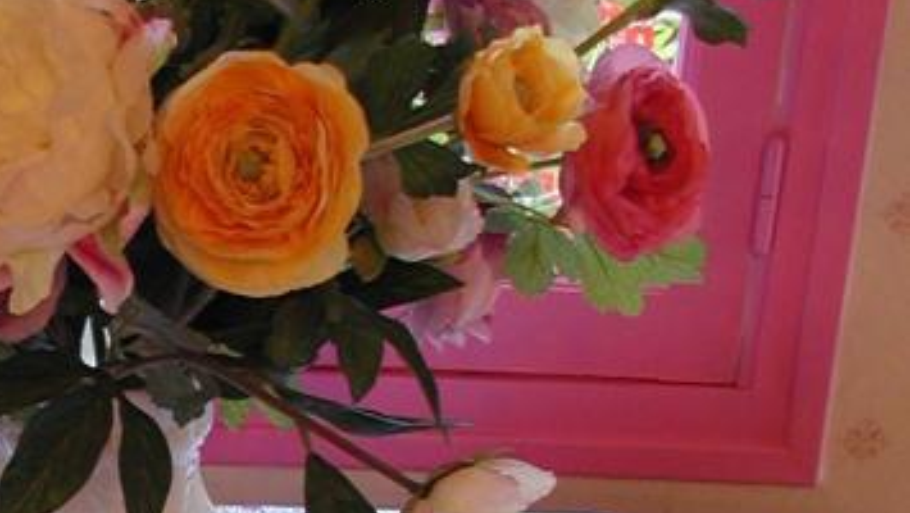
Would you say the flower bouquet at (137, 57) or point (906, 424) is farther from the camera? Answer in a sentence.
That would be point (906, 424).
Tell me how much more distant point (849, 396) is than point (44, 203). Measure in centimetres. Tell me briefly.
Around 93 cm deeper.
What distance is there between the orange ranunculus at (260, 173) and point (906, 424), in centimetres? Answer in a sentence.
That's roughly 103 cm.
From where this photo was taken, how far away is the orange ranunculus at (260, 173), in centimetres? Answer in a sentence.
The camera is 107 cm from the orange ranunculus at (260, 173).
Guess how far point (226, 119) is from the lens. Measure in centimetres. Answer in a sentence.
The depth is 107 cm.
